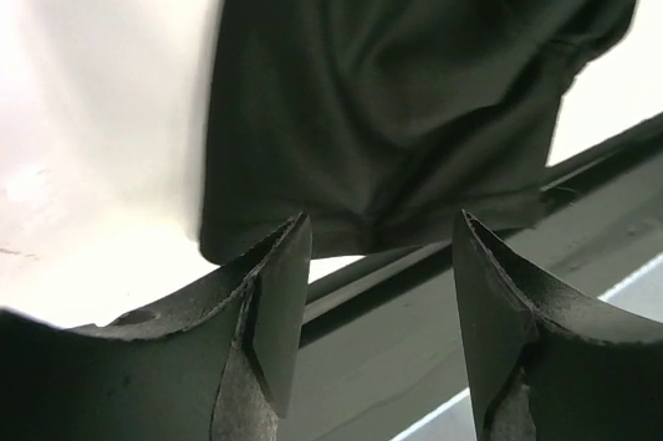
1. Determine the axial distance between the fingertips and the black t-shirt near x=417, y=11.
0.06 metres ahead.
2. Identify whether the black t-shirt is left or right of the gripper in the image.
Pretty sure it's right.
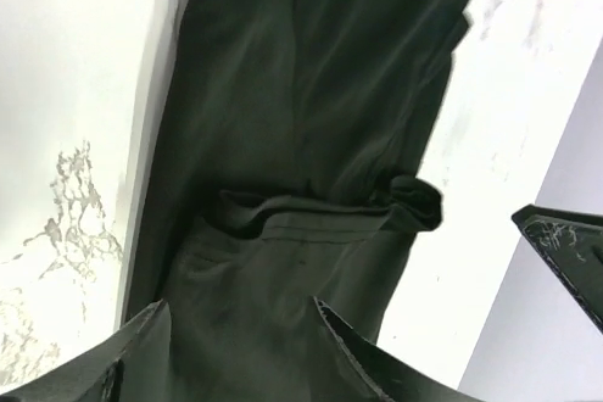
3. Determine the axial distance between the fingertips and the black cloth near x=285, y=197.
0.08 metres ahead.
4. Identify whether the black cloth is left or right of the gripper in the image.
Pretty sure it's right.
